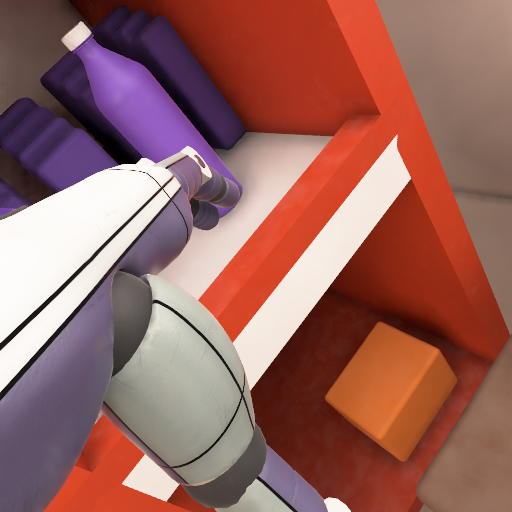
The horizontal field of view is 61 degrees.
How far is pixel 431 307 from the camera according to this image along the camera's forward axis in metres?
0.919

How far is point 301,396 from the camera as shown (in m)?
1.155

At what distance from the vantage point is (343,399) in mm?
914

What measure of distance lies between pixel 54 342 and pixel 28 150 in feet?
2.141

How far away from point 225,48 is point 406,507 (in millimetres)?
908

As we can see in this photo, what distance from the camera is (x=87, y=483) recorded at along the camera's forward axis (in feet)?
1.401

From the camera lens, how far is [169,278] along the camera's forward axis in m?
0.649

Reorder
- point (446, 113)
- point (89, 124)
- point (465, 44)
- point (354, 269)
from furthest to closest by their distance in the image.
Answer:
point (446, 113) > point (465, 44) > point (354, 269) > point (89, 124)

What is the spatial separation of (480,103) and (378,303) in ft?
2.353

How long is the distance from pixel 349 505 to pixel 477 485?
1.931ft

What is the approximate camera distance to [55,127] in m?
0.630

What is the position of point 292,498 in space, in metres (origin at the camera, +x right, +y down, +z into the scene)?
(0.009, 0.058, 0.102)

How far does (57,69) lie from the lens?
0.701 metres

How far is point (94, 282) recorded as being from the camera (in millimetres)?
74

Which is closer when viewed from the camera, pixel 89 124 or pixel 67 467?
pixel 67 467

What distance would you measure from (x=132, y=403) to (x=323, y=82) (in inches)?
21.37

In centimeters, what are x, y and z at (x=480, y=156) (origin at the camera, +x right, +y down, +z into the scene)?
(77.9, -34.5, 149.3)

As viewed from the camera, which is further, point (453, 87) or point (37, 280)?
point (453, 87)

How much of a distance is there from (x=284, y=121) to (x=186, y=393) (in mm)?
660

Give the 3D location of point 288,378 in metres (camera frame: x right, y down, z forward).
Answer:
(0.092, 0.346, 1.215)

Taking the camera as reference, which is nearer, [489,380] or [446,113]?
[489,380]

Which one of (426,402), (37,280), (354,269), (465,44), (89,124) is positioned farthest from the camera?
(465,44)

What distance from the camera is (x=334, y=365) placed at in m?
1.157
